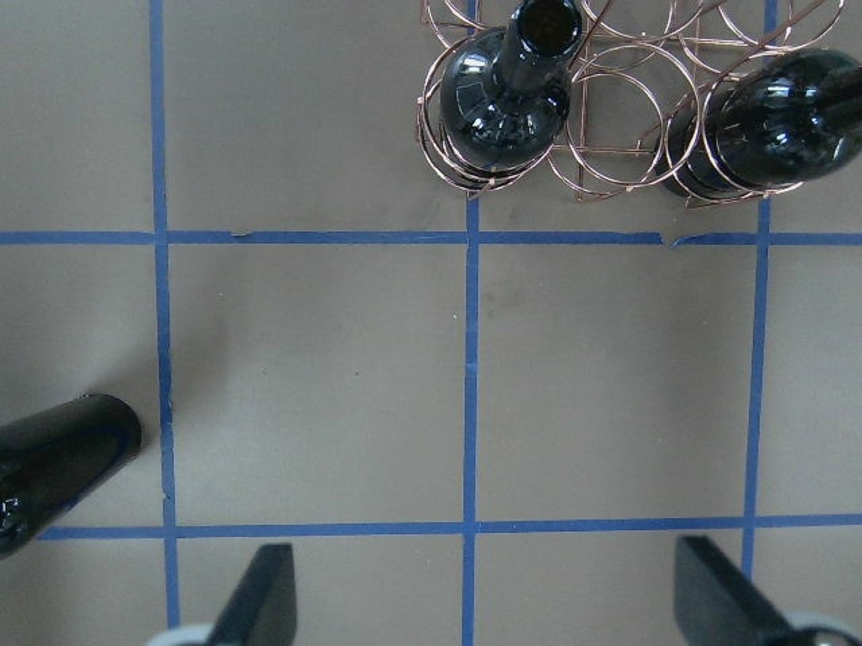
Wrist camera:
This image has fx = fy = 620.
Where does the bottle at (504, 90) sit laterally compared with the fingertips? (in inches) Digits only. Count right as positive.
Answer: 0.8
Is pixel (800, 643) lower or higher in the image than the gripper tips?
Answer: lower
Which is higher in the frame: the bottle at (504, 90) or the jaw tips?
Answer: the bottle at (504, 90)
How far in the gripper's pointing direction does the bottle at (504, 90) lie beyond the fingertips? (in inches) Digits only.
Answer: 6.0
